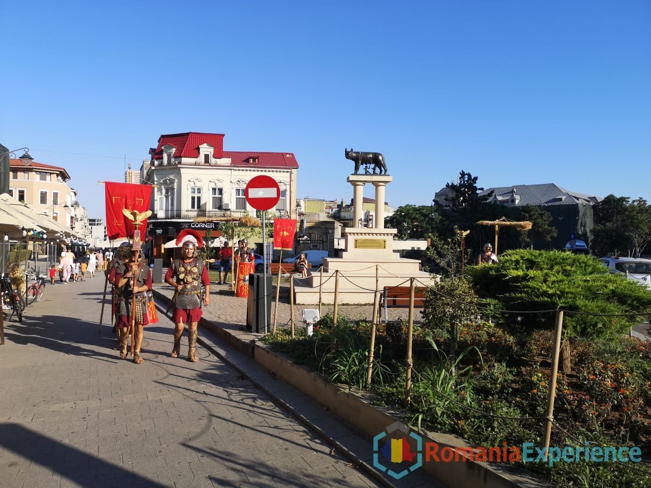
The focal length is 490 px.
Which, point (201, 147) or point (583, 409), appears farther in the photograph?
point (201, 147)

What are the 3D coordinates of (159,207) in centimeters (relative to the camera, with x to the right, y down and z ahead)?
(-1612, -356, 4803)

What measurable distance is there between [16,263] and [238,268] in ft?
21.9

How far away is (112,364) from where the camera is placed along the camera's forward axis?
24.8ft

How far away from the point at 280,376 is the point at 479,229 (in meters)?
39.9

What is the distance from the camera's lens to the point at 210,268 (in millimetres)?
37219

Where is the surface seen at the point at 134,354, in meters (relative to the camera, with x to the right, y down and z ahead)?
(-2.97, 1.73, 7.68)

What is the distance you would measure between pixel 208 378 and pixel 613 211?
63.3m

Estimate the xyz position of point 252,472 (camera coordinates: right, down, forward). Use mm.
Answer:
(-582, 1820, 3939)

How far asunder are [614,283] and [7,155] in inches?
839

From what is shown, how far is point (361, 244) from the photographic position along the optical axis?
15609mm

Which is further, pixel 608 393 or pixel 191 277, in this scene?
pixel 191 277

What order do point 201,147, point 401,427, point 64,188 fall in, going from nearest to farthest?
point 401,427 → point 201,147 → point 64,188

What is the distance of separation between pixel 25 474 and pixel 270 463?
76.4 inches

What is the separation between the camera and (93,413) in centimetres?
534

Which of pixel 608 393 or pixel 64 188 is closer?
pixel 608 393

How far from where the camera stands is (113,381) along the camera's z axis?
6.57 meters

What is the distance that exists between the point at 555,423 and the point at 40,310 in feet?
48.3

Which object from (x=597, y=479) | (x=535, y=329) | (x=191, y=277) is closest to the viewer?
(x=597, y=479)

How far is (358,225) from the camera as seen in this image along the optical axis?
16.3 meters

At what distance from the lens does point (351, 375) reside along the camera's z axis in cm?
525

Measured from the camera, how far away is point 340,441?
448cm

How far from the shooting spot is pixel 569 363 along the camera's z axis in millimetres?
5332
